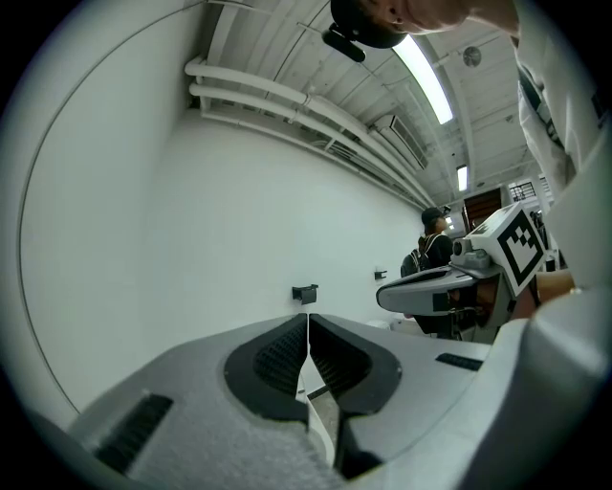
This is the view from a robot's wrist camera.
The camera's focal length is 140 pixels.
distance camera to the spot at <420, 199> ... 106 inches.
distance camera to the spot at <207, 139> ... 35 inches.
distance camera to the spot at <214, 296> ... 30 inches.
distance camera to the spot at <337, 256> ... 53 inches.
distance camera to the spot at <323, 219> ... 53 inches.
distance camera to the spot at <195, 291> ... 28 inches.
